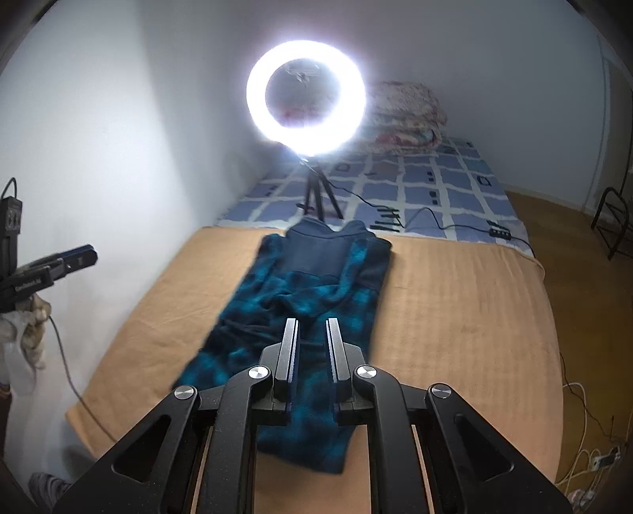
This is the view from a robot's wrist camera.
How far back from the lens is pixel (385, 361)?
33.4 cm.
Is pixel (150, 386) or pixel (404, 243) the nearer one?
Pixel (150, 386).
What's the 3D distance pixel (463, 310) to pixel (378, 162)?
68.8 cm.
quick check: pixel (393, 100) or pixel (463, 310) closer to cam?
Pixel (463, 310).
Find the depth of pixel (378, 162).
85.7 cm.
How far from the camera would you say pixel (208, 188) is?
69.1 cm.
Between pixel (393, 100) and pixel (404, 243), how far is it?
62.1 cm.
